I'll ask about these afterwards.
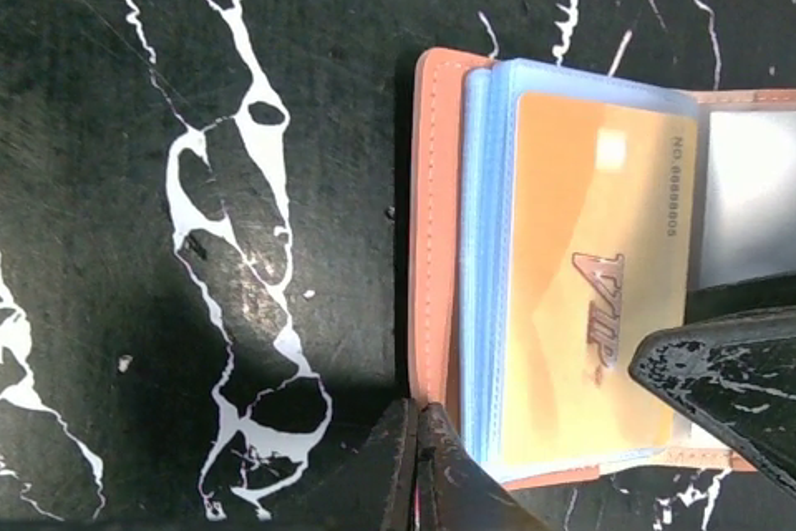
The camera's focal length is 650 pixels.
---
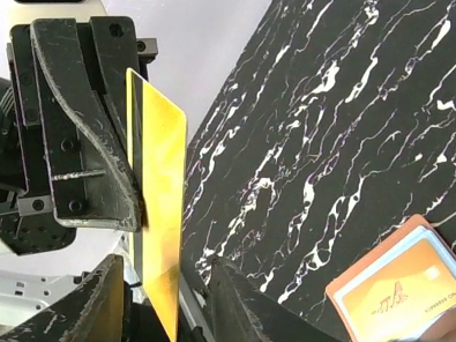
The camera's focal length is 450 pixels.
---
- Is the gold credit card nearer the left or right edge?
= right
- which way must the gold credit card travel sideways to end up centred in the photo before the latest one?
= left
